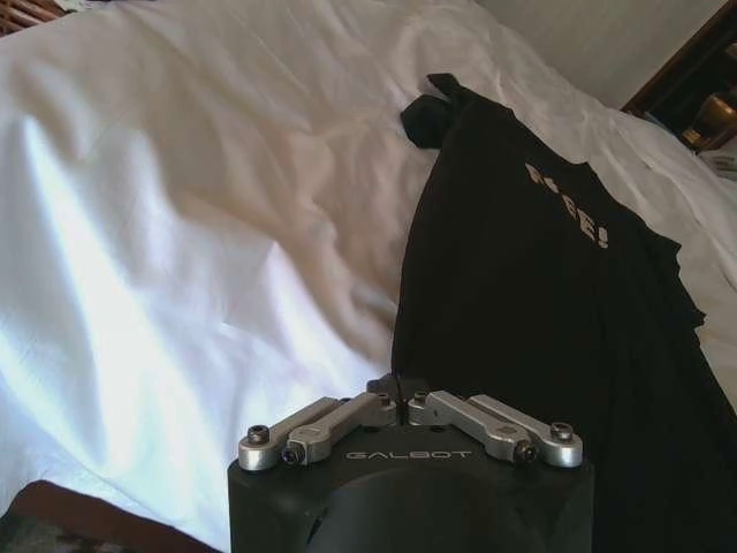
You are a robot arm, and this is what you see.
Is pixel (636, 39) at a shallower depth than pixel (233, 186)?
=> No
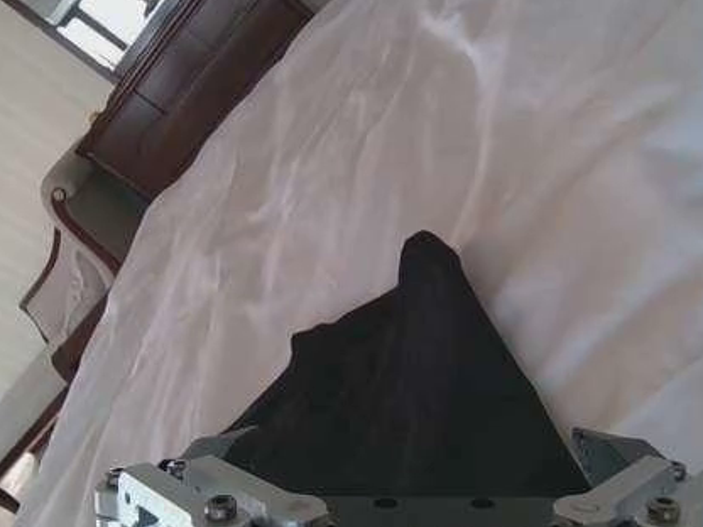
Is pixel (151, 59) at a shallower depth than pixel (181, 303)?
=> No
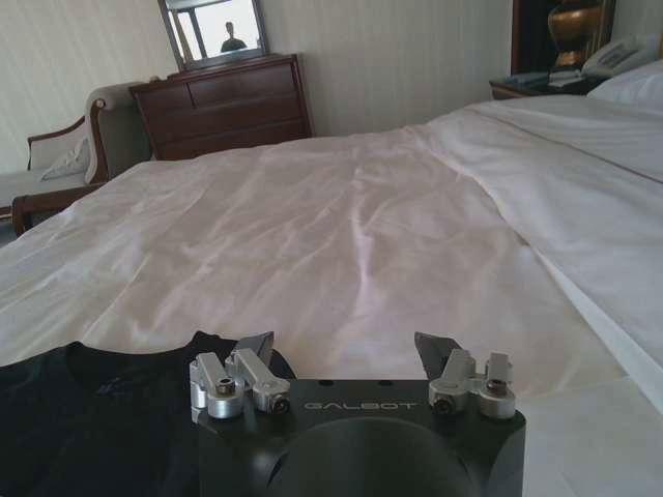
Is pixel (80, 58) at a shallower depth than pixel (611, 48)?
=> No
